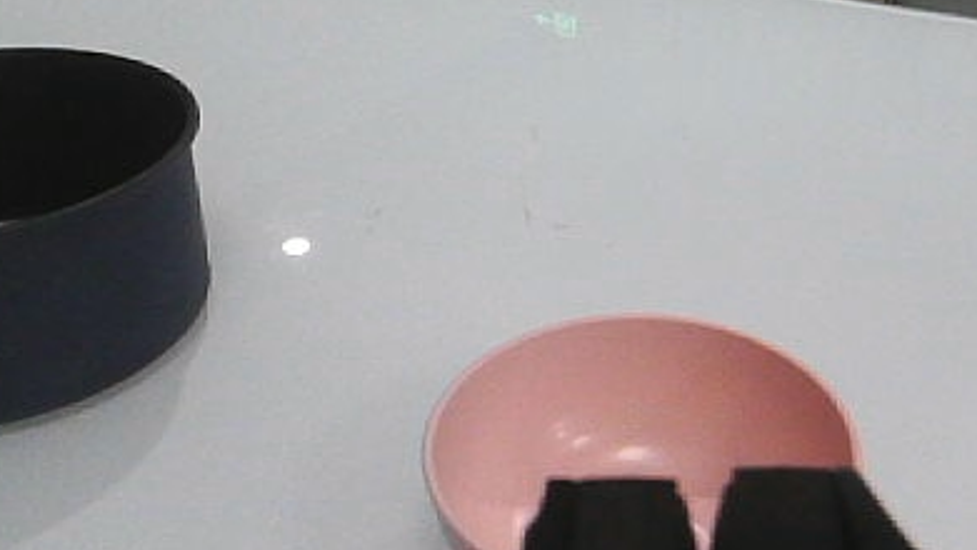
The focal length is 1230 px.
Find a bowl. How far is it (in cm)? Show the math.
Pixel: (630, 408)
Edges: (426, 478), (843, 406)
Apparent size = √((843 − 426)² + (478 − 406)²) = 423 px
Actual size ≈ 13.6 cm
Depth = focal length × actual size / apparent size = 1230 × 13.6 / 423 = 39.5 cm
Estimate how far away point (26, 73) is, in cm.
54.8
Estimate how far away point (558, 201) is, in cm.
62.9
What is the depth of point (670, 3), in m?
0.887
